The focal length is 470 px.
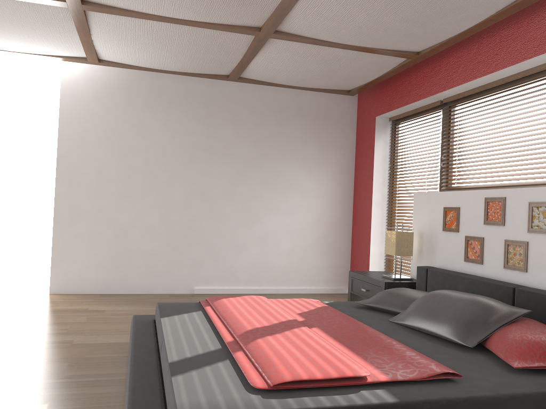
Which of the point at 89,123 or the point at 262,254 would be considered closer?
the point at 89,123

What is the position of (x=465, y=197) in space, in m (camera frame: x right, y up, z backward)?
(1.50, 0.06, -3.68)

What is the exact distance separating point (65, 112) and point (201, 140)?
4.74ft

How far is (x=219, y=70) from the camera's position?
4.79 meters

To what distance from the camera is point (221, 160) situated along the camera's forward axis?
17.8 ft

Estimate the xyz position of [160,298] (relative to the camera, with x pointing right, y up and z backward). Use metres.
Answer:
(-1.18, -0.99, -4.96)

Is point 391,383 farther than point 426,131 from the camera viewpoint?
No

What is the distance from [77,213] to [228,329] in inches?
124

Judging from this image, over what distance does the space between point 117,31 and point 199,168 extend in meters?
1.89

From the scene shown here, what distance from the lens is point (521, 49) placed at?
11.0ft

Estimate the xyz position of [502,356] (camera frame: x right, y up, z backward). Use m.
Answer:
(1.05, -0.70, -2.18)

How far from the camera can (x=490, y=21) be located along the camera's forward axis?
3.29 meters

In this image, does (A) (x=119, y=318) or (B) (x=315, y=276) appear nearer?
(A) (x=119, y=318)

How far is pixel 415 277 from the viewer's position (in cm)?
430

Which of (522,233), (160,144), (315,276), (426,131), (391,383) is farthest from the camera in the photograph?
(315,276)

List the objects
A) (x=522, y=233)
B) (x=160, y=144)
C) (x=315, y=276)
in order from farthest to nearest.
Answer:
(x=315, y=276) → (x=160, y=144) → (x=522, y=233)

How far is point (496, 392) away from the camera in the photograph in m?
1.82

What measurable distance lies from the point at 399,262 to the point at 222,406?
12.5 feet

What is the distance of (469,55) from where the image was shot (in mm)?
3876

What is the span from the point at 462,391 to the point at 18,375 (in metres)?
2.27

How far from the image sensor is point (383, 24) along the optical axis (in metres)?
3.32

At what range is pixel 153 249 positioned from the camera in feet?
17.1

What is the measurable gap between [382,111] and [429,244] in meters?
1.80
